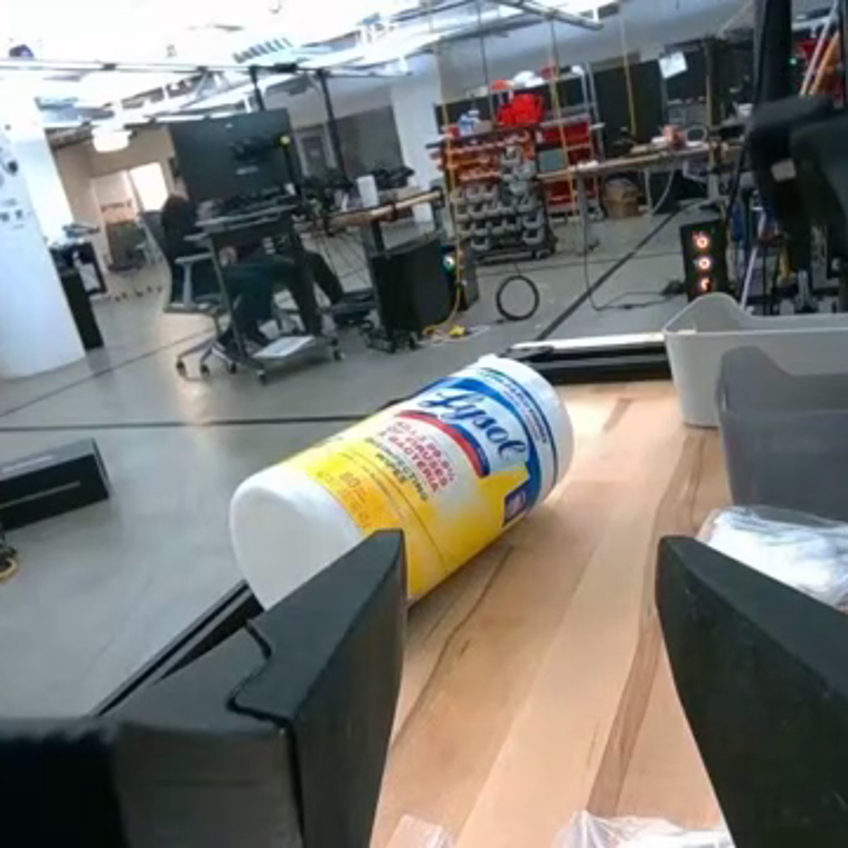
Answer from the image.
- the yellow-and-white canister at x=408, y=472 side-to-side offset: Left by 4 cm
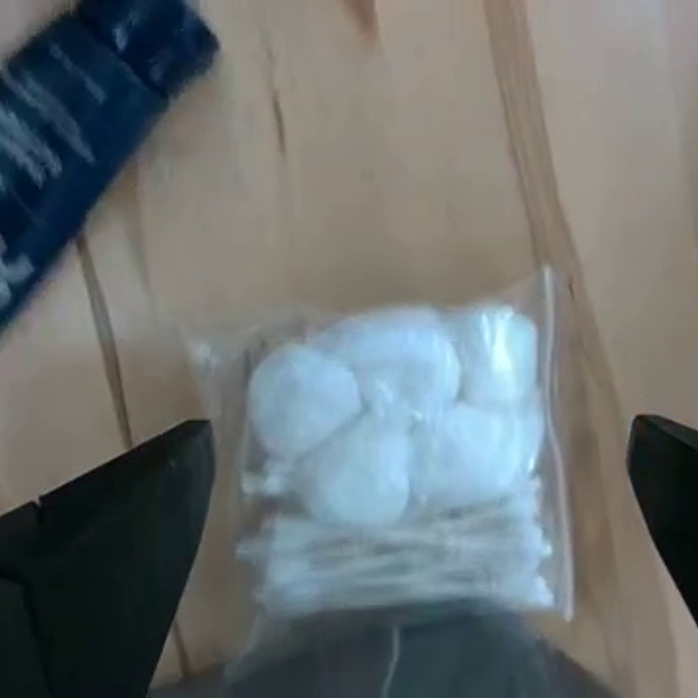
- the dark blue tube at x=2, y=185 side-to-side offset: Left by 9 cm
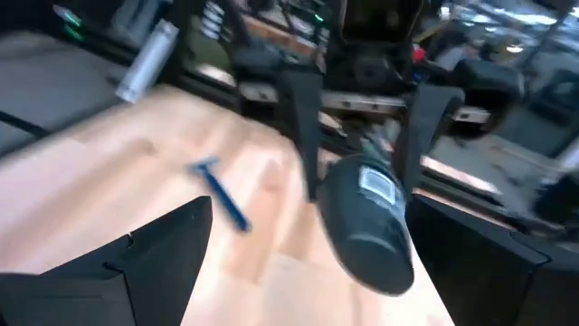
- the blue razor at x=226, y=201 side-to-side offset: Left by 8 cm
